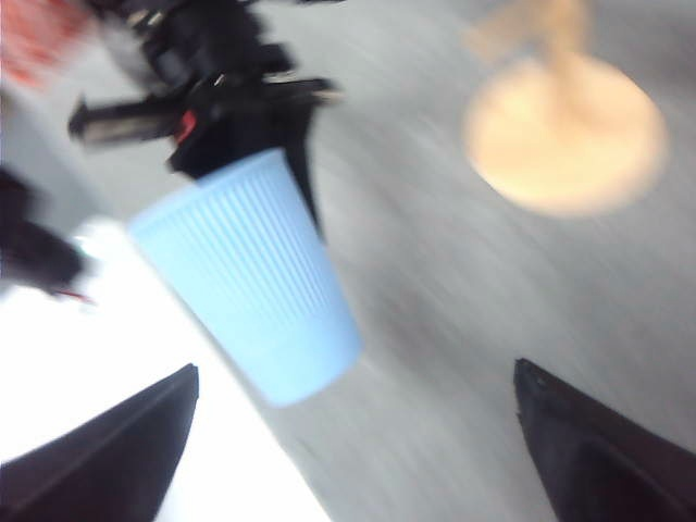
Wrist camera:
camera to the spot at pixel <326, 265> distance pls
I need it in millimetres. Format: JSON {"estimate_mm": 221}
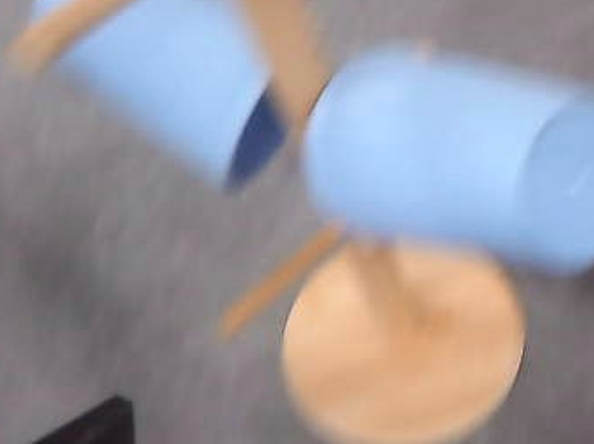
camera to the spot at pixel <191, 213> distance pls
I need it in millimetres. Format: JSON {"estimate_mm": 608}
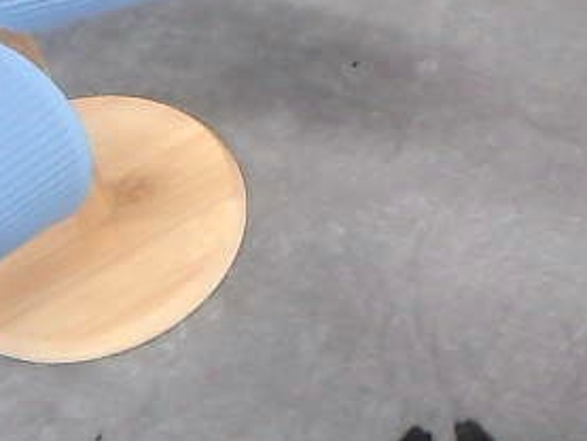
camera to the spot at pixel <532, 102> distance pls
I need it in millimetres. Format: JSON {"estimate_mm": 513}
